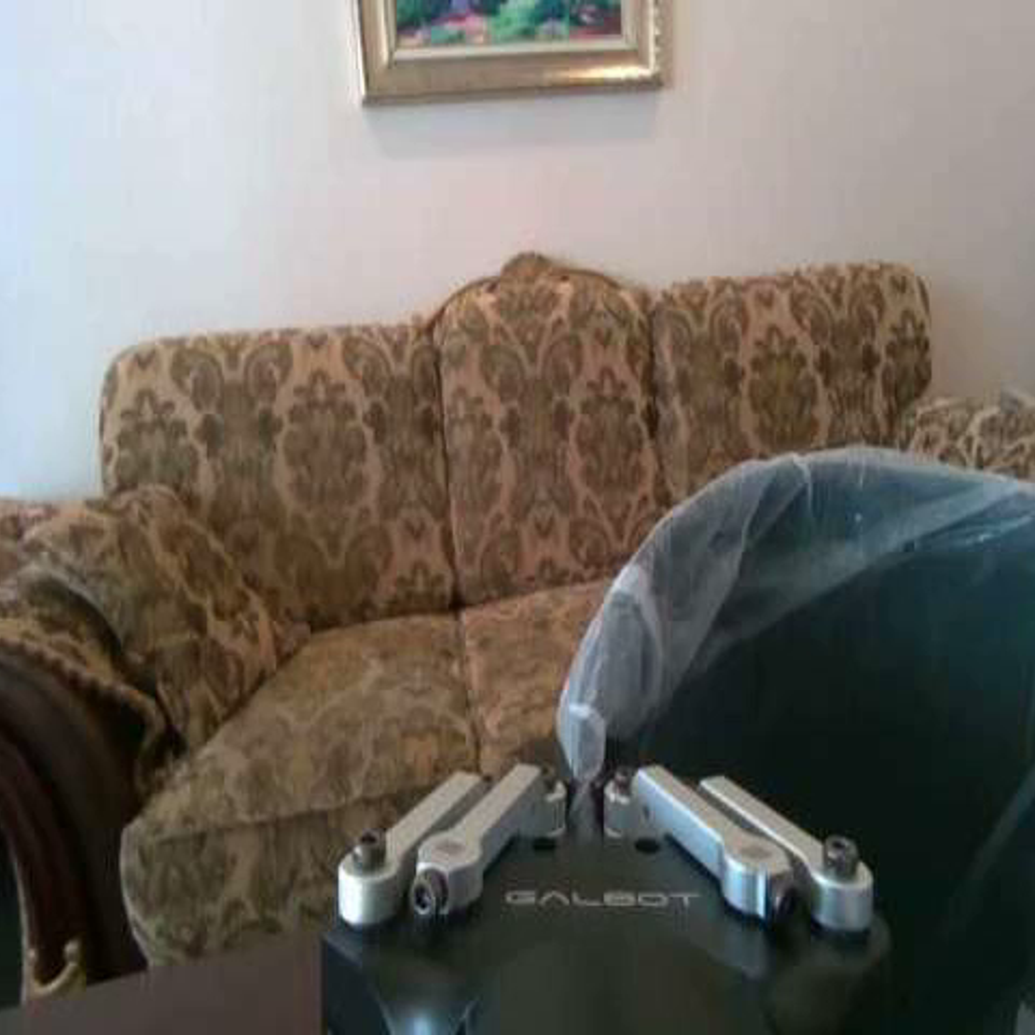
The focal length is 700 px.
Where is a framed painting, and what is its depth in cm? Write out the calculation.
Pixel: (421, 48)
Edge pixels: (359, 51), (660, 51)
Apparent size = 660 - 359 = 301 px
True size ≈ 79.5 cm
Distance from the camera = focal length * true size / apparent size = 700 * 79.5 / 301 = 184.9 cm
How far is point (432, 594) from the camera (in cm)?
160.8
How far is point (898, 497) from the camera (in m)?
0.275
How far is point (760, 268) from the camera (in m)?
2.038
